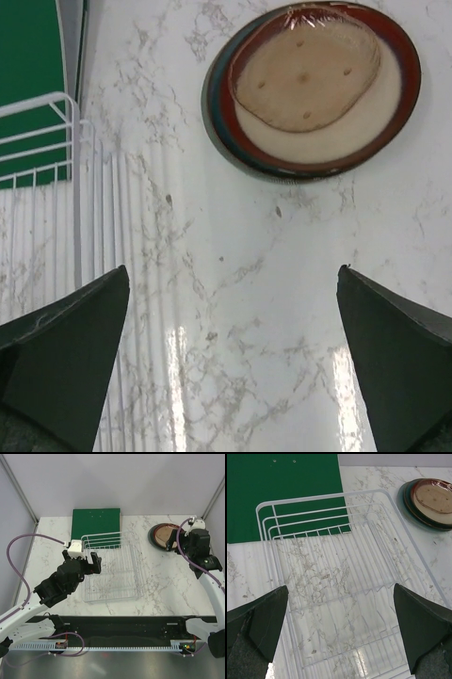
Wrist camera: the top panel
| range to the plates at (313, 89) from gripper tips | 300 mm |
